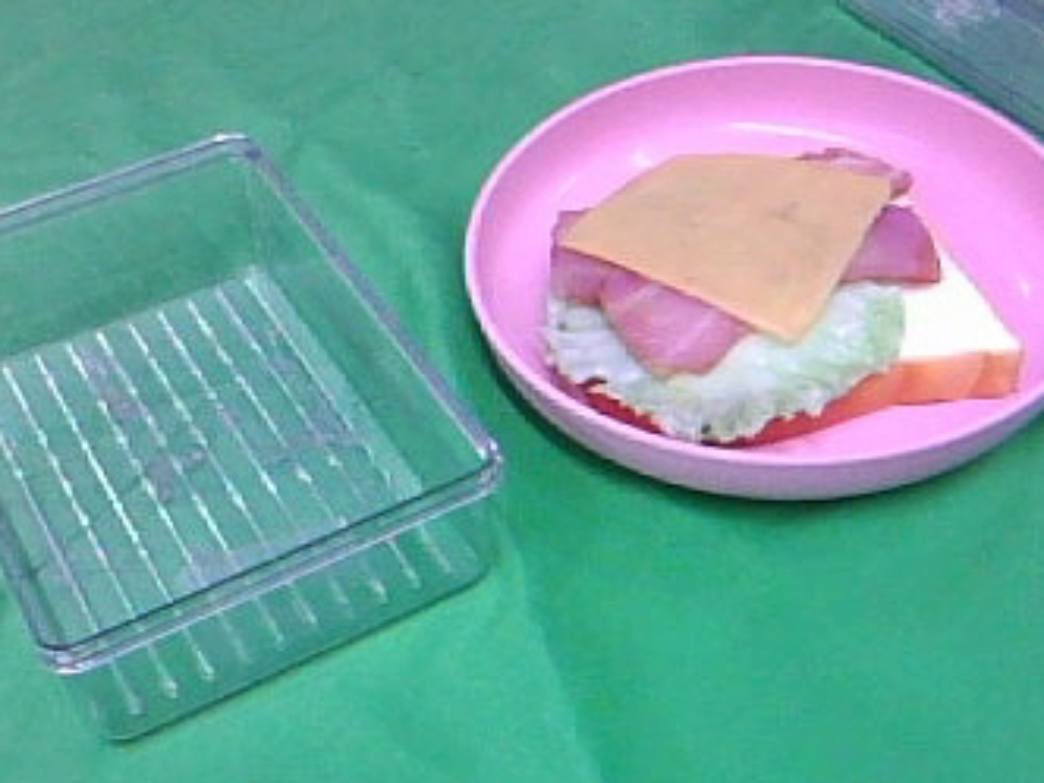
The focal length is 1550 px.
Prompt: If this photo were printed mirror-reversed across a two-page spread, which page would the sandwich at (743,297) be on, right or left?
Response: left

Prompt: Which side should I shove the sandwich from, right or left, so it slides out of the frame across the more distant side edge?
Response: right

